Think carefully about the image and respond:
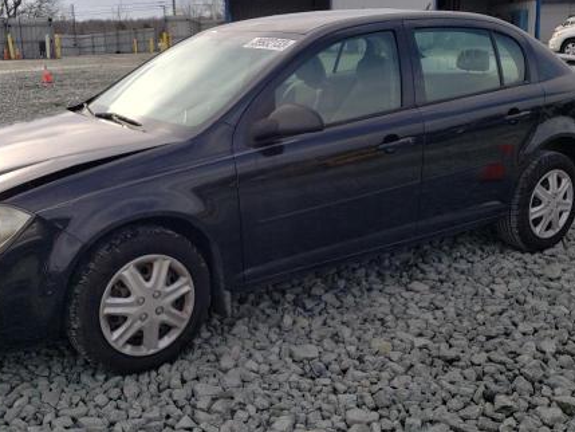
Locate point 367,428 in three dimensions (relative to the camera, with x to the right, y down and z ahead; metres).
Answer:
(0.32, 0.86, 2.86)

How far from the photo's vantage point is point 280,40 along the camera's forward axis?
12.3ft

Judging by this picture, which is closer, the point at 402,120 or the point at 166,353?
the point at 166,353

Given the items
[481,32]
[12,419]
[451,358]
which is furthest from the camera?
[481,32]

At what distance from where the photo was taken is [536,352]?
3486 mm

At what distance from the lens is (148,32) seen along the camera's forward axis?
49467mm

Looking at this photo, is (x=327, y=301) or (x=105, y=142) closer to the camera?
(x=105, y=142)

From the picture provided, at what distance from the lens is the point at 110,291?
3043 mm

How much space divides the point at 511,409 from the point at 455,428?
0.31m

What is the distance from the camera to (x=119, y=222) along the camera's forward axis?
9.81ft

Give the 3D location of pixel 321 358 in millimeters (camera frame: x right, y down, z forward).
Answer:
(160, 693, 3406)

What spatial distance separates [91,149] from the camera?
3.23 meters

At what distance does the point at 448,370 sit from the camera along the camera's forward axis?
3303mm

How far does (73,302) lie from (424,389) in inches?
62.9

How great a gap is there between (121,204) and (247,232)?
2.23 feet

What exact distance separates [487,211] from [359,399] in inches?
73.3

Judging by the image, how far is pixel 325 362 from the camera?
3.37m

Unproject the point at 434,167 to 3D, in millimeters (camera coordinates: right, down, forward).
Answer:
(846, -284, 4029)

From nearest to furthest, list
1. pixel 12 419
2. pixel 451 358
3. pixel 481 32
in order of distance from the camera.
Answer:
pixel 12 419
pixel 451 358
pixel 481 32

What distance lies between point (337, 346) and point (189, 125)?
133cm

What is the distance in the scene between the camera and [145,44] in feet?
161

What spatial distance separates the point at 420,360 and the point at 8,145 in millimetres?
2331
